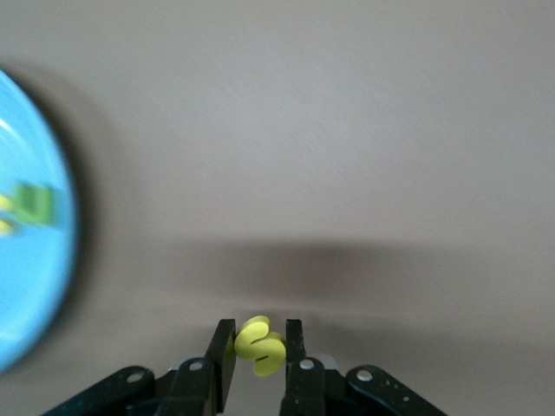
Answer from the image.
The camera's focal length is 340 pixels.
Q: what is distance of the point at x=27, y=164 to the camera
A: About 18.7 centimetres.
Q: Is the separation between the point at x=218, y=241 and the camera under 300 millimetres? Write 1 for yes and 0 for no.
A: 1
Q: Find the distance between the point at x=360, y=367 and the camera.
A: About 11.2 centimetres.
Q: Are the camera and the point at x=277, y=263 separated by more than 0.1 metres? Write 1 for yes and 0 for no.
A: 1
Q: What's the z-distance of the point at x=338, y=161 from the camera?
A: About 18.3 centimetres.
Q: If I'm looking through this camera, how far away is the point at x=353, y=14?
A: About 17.8 centimetres.
